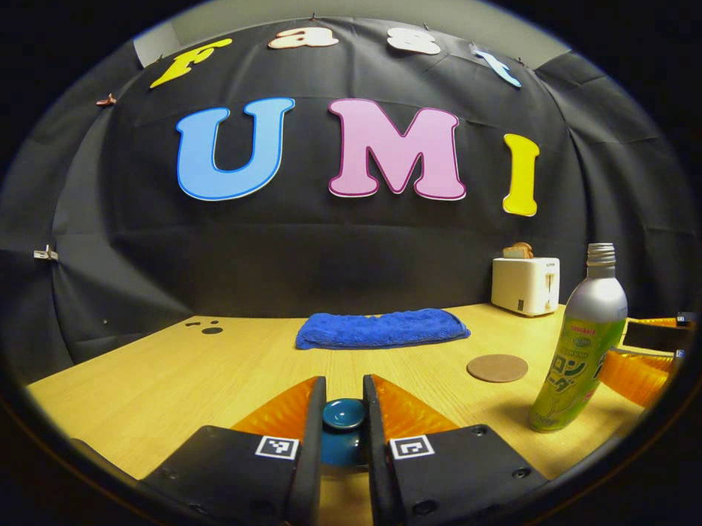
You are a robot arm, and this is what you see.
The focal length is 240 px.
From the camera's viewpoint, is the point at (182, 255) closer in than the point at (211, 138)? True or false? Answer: False
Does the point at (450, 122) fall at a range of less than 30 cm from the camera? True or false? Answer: False
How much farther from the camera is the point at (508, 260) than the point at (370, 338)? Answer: The point at (508, 260) sits 14.6 cm further back.
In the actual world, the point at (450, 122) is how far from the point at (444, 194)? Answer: I'd say 26.1 cm.
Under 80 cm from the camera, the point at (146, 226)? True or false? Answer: True
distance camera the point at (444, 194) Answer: Approximately 60.6 cm.
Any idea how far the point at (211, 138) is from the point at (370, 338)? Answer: Straight line: 67.2 cm.
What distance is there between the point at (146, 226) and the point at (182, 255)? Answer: The distance is about 16.0 cm.
